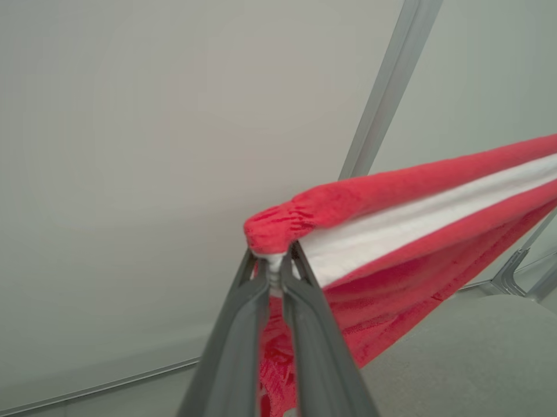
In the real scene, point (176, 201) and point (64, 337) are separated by 0.26 meters, point to point.
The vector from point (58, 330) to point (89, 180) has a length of 0.23 meters.
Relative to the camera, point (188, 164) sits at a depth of 0.35 meters.
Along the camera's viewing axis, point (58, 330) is 0.38 meters out.
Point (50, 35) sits 0.23 meters from the camera.
